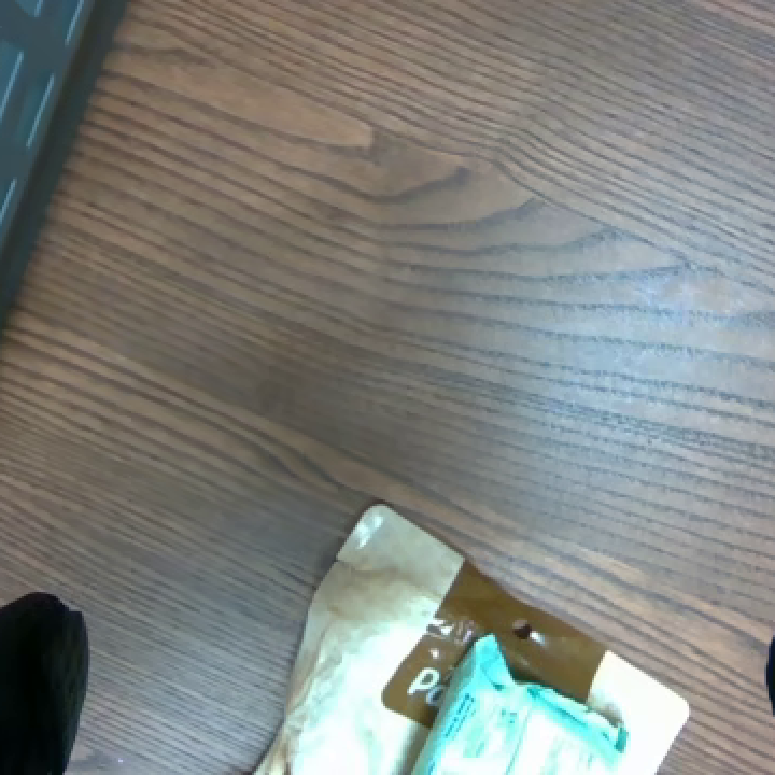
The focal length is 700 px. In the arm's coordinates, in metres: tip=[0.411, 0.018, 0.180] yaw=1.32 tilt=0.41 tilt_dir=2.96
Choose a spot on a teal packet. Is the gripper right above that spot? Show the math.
Teal packet: at (515, 730)
Where the gripper would land: (422, 454)
Gap right in the picture ≈ 0.035 m
Gap up in the picture ≈ -0.094 m
Picture right, in the arm's axes = (cos(yaw), sin(yaw)) = (cos(1.32), sin(1.32)) = (0.248, 0.969)
Picture up, in the arm's axes = (-sin(yaw), cos(yaw)) = (-0.969, 0.248)
Move = gap right × picture right + gap up × picture up = 0.035 × (0.248, 0.969) + (-0.094) × (-0.969, 0.248) = (0.100, 0.011) m
Goal = tip + move = (0.411, 0.018) + (0.100, 0.011) = (0.511, 0.029) m
Length of the move = √(0.100² + 0.011²) = 0.101 m
Lined up (within 0.02 m)? 0.101 ≥ 0.02, so no
